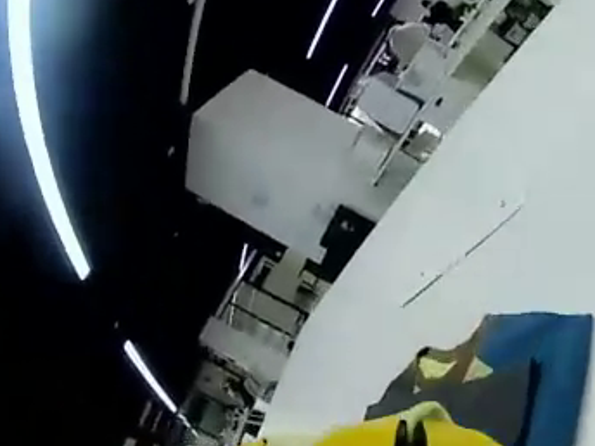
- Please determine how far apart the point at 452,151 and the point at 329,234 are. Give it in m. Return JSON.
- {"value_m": 2.16}
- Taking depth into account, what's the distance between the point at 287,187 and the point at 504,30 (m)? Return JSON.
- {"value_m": 3.29}
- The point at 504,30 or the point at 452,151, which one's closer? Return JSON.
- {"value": "point at 452,151"}
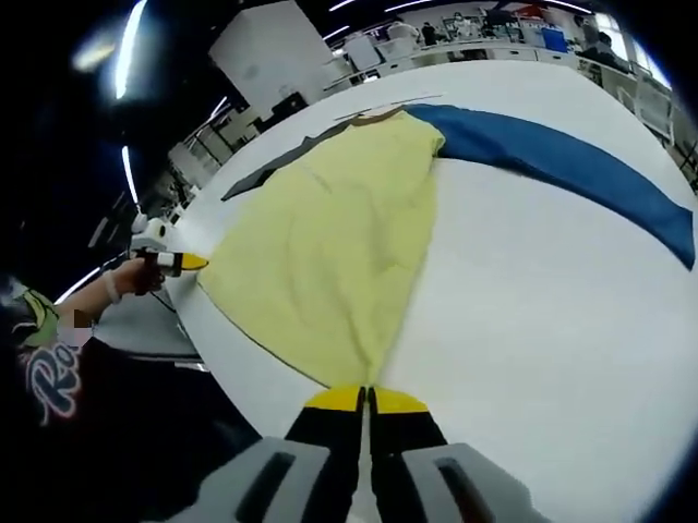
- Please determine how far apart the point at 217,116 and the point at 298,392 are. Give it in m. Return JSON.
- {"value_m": 6.08}
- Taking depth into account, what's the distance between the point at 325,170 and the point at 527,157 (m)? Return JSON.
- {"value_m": 0.24}
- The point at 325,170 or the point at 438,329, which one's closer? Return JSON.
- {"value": "point at 438,329"}
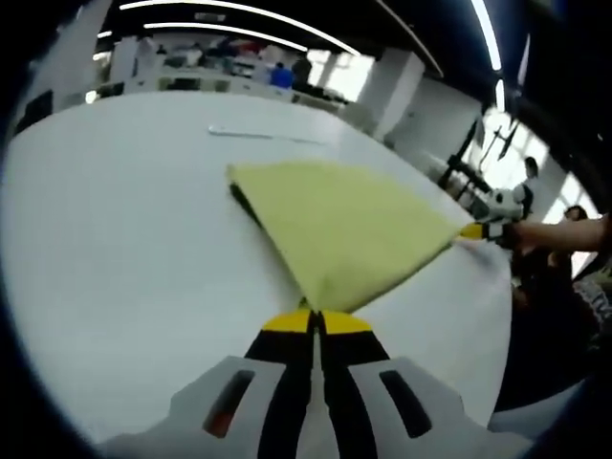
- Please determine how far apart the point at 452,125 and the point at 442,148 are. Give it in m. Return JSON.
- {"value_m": 0.63}
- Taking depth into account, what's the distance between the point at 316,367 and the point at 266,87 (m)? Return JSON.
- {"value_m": 2.41}
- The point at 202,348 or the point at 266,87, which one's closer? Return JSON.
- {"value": "point at 202,348"}
